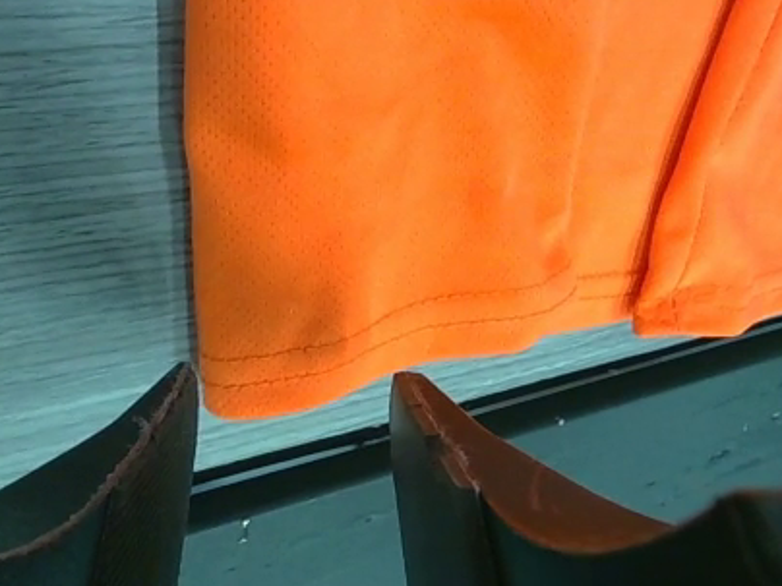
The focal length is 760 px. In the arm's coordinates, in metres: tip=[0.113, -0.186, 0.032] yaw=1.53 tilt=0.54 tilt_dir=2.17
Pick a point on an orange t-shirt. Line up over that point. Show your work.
Orange t-shirt: pixel (531, 80)
Going straight down, the gripper lands at: (279, 356)
Error right in the picture ≈ 0.061 m
Error up in the picture ≈ 0.048 m
Picture right, in the arm's axes = (cos(yaw), sin(yaw)) = (cos(1.53), sin(1.53)) = (0.041, 0.999)
Picture up, in the arm's axes = (-sin(yaw), cos(yaw)) = (-0.999, 0.041)
Move = error right * picture right + error up * picture up = 0.061 * (0.041, 0.999) + 0.048 * (-0.999, 0.041) = (-0.045, 0.063) m
Target = tip + move = (0.113, -0.186) + (-0.045, 0.063) = (0.068, -0.123) m
Distance to move = sqrt((-0.045)^2 + 0.063^2) = 0.077 m
Lined up to begin with (within 0.02 m)? 0.077 >= 0.02, so no
